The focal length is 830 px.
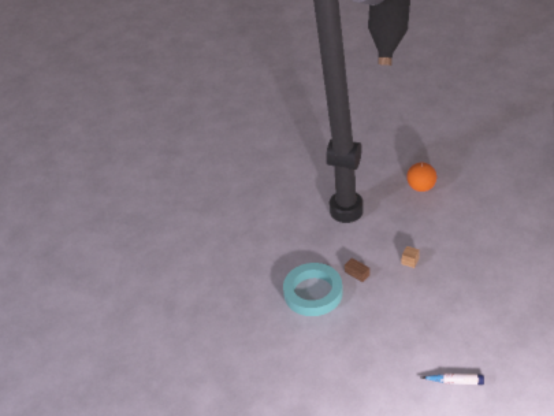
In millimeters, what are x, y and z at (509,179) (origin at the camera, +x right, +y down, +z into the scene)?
(503, -60, 1764)

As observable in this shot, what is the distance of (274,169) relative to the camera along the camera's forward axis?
73.17 inches

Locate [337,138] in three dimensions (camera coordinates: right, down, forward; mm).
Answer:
(114, -131, 1564)

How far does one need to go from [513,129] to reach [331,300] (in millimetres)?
667

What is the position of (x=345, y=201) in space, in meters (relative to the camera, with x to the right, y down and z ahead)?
(0.140, -0.013, 1.688)

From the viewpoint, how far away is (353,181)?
1.660 metres

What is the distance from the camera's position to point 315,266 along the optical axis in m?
1.605

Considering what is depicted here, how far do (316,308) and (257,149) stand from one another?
0.510 meters

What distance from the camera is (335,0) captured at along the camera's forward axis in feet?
4.308

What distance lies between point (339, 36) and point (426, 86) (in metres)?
0.712

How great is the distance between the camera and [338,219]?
1.709m

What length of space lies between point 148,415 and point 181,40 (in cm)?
117.7

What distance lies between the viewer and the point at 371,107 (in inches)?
78.40

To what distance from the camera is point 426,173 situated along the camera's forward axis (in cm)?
172.2

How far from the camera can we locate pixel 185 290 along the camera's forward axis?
1.623 meters

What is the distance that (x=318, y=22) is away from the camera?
1351mm
